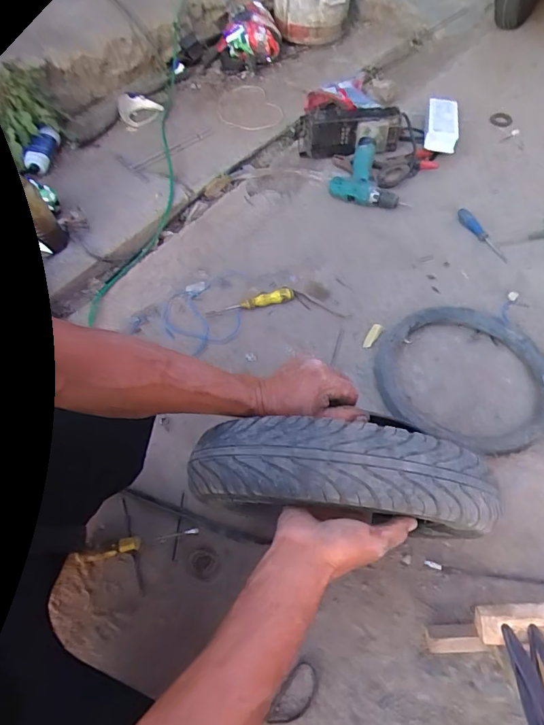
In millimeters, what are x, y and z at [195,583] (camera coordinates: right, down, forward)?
(-123, 356, 739)

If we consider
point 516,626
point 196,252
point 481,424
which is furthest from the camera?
point 196,252

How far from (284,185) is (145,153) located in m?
0.479

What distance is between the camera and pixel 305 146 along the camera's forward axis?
1354 mm

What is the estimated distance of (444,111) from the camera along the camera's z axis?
1.354m

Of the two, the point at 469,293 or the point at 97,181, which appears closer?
the point at 469,293

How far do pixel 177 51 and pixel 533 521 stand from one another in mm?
1799

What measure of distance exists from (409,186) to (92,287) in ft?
2.879

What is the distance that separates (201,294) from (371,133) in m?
0.680

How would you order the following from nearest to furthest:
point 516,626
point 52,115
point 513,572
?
point 516,626 → point 513,572 → point 52,115

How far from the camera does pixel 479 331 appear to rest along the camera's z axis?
953 millimetres

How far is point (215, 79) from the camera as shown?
5.516ft

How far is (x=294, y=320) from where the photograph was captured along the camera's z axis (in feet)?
3.359

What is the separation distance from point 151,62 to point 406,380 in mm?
1492

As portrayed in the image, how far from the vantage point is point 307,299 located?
40.86 inches

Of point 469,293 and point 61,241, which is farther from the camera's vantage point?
point 61,241

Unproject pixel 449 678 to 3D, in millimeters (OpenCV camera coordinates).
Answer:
(253, 451, 656)

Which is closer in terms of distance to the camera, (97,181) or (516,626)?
(516,626)

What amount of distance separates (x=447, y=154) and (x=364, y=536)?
3.908 ft

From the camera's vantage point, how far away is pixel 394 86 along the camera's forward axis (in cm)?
146.5

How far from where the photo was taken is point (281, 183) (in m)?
1.283

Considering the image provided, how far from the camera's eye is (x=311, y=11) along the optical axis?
5.512ft

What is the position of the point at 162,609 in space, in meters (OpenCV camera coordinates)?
(-0.174, 0.391, 0.725)
